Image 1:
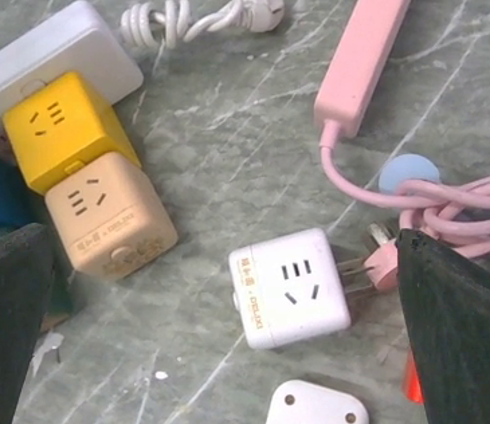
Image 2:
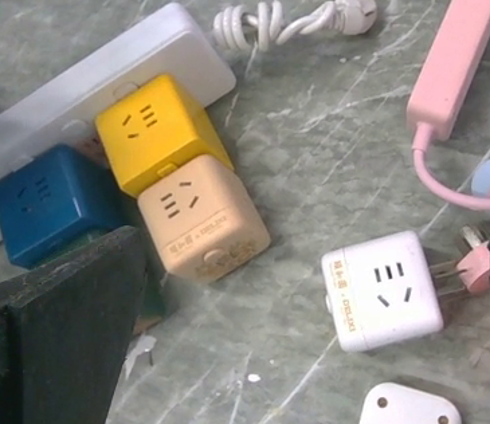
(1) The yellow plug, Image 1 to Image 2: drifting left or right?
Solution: right
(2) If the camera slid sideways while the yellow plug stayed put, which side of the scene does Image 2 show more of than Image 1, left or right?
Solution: left
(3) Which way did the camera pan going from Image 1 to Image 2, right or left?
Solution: left
